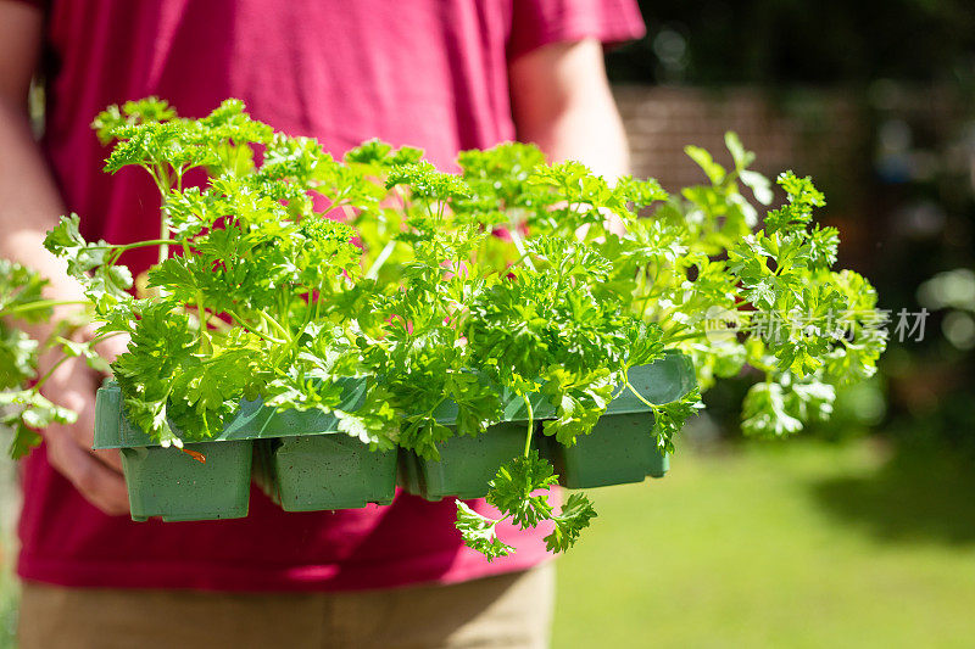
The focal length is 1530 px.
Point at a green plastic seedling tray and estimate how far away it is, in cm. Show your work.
Position in the image: (363, 470)
Opposite edges: (95, 446), (690, 387)
Span in pixels = sqrt((690 - 95)**2 + (446 - 387)**2) = 598 px
Actual span ~ 36.0 cm
Depth = focal length * actual span / span in pixels = 1530 * 36.0 / 598 = 92.1 cm
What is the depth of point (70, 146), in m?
1.156
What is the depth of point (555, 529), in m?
0.892
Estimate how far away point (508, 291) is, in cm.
86.6
